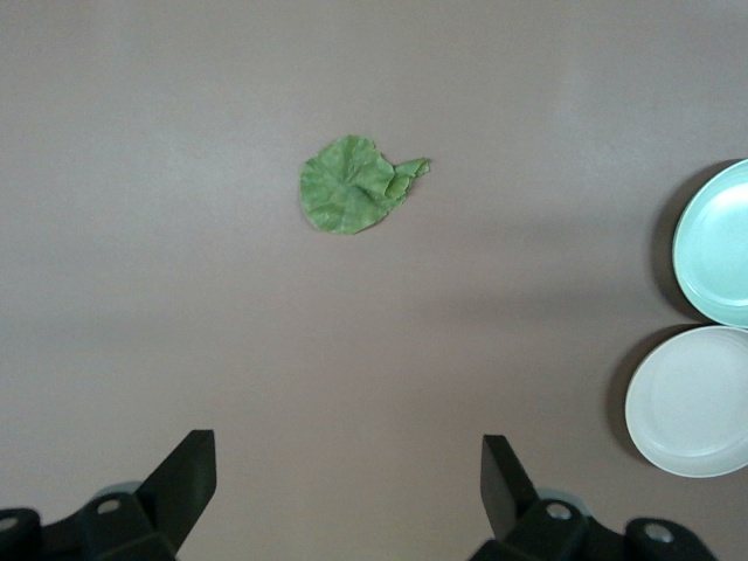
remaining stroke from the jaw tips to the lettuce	378 mm
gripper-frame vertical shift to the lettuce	142 mm up
